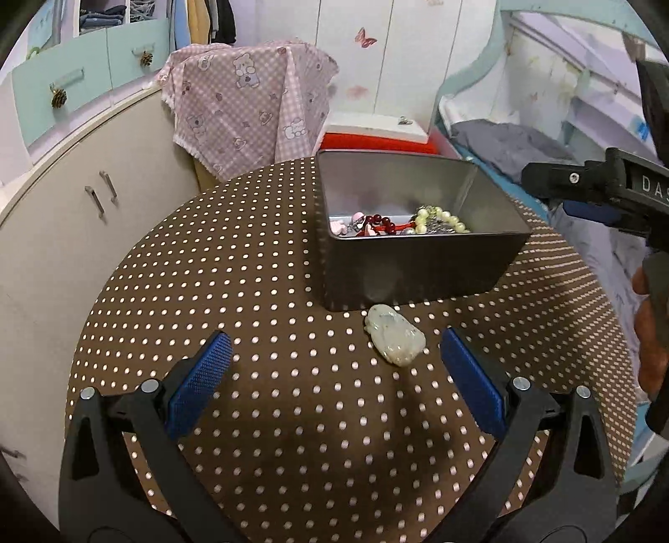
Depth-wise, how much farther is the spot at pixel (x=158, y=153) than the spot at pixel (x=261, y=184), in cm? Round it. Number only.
43
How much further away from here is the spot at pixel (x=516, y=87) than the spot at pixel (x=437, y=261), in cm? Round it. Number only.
97
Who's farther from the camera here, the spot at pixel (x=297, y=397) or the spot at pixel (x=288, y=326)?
spot at pixel (x=288, y=326)
